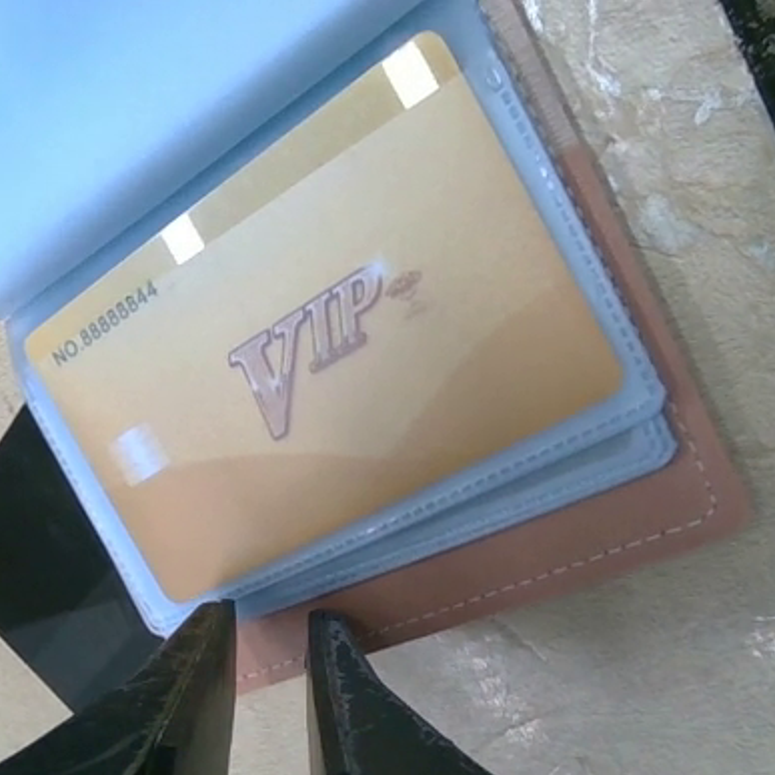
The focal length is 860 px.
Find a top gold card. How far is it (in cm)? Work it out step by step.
Location: (341, 337)
Edges: (226, 181), (401, 501)
Size in the image = sqrt((401 - 226)**2 + (501 - 181)**2) = 365 px
Actual size ~ 5.4 cm
Depth = focal length * actual size / size in the image = 860 * 5.4 / 365 = 12.7 cm
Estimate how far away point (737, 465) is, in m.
0.125
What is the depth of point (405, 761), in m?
0.082
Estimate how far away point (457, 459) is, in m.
0.128
